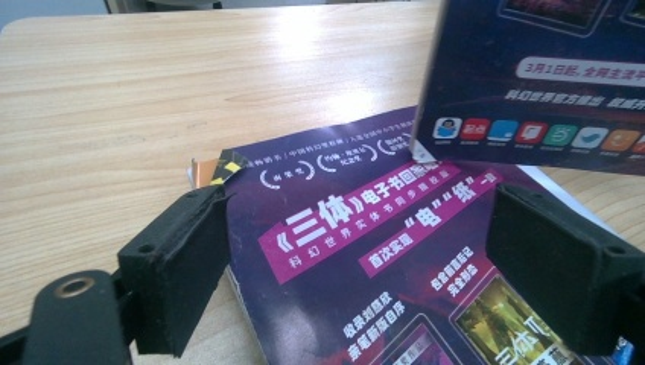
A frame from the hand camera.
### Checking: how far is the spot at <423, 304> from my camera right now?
The camera is 13.9 cm from the spot at <423, 304>.

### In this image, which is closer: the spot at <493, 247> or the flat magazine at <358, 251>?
The spot at <493, 247> is in front.

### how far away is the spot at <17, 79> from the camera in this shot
I'd estimate 25.0 cm.

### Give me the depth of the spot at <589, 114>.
Close to 16.9 cm.

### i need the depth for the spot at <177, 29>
33.6 cm from the camera.

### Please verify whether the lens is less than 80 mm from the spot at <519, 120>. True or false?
false

